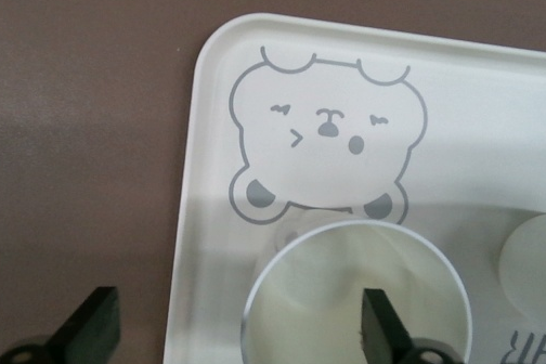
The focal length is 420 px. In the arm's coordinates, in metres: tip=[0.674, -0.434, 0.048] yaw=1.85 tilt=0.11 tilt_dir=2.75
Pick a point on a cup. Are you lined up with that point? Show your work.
Cup: at (302, 354)
Where the gripper would land: (240, 311)
Offset right in the picture ≈ 0.027 m
Offset up in the picture ≈ -0.029 m
Picture right, in the arm's axes = (cos(yaw), sin(yaw)) = (cos(1.85), sin(1.85)) = (-0.276, 0.961)
Picture up, in the arm's axes = (-sin(yaw), cos(yaw)) = (-0.961, -0.276)
Move = offset right * picture right + offset up * picture up = 0.027 * (-0.276, 0.961) + (-0.029) * (-0.961, -0.276) = (0.020, 0.034) m
Goal = tip + move = (0.674, -0.434) + (0.020, 0.034) = (0.694, -0.400) m
Distance to move = sqrt(0.020^2 + 0.034^2) = 0.039 m
Lined up (within 0.02 m)? 0.039 >= 0.02, so no
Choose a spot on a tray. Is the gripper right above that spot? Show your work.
Tray: at (454, 140)
Where the gripper would land: (240, 311)
Offset right in the picture ≈ 0.115 m
Offset up in the picture ≈ 0.067 m
Picture right, in the arm's axes = (cos(yaw), sin(yaw)) = (cos(1.85), sin(1.85)) = (-0.276, 0.961)
Picture up, in the arm's axes = (-sin(yaw), cos(yaw)) = (-0.961, -0.276)
Move = offset right * picture right + offset up * picture up = 0.115 * (-0.276, 0.961) + 0.067 * (-0.961, -0.276) = (-0.096, 0.092) m
Goal = tip + move = (0.674, -0.434) + (-0.096, 0.092) = (0.578, -0.342) m
Distance to move = sqrt((-0.096)^2 + 0.092^2) = 0.133 m
Lined up (within 0.02 m)? 0.133 >= 0.02, so no
